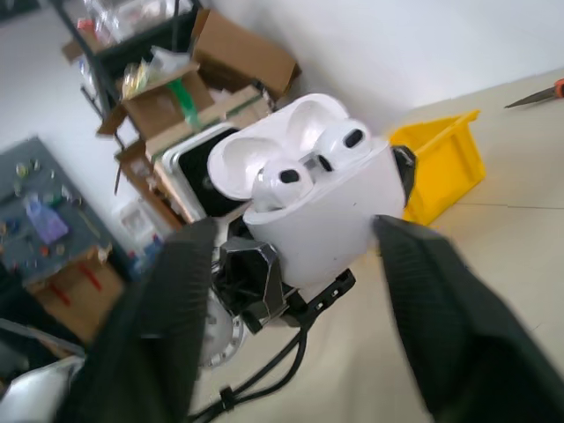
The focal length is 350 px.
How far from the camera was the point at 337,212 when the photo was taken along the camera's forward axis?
0.109 m

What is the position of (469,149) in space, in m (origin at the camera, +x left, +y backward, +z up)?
(-0.226, -0.404, 0.071)

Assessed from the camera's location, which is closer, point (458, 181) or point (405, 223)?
point (405, 223)

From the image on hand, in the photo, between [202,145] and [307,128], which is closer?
[307,128]

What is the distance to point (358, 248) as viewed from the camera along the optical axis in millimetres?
113

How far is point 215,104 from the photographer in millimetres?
1053

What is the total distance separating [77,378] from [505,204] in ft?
1.331

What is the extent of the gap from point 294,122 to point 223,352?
0.597 feet

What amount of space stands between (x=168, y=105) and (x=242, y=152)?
980 millimetres

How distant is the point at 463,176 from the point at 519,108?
0.249 meters

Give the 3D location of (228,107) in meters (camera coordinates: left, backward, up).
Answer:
(0.145, -1.051, 0.311)

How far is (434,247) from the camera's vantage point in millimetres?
74

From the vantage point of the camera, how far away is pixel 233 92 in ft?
3.782

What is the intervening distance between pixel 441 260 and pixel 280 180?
5.5 cm

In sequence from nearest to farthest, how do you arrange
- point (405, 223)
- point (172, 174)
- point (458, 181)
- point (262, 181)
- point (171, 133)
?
point (405, 223)
point (262, 181)
point (172, 174)
point (458, 181)
point (171, 133)

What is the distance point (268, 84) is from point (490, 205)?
2.822ft

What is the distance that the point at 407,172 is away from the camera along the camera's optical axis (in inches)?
5.28

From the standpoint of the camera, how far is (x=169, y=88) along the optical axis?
100.3cm

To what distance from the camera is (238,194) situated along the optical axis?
12.9 cm

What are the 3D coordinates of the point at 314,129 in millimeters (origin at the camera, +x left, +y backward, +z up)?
(-14, -130, 30)

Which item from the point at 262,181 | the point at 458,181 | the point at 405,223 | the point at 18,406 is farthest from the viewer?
the point at 458,181

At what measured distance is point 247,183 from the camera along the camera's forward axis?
0.429 ft

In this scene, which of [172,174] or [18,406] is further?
[18,406]
